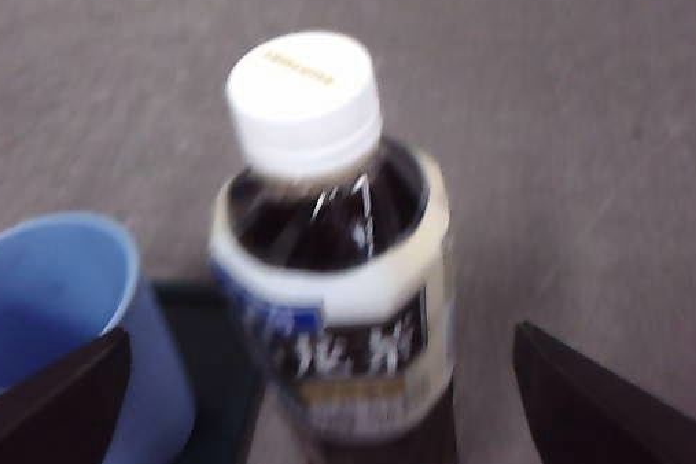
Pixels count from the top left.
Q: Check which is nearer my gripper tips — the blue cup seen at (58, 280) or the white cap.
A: the white cap
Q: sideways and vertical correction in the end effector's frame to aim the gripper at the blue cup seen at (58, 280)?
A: left by 11.3 centimetres, then down by 5.8 centimetres
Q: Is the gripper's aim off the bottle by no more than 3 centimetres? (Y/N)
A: Y
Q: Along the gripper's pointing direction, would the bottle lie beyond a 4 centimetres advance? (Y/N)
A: N
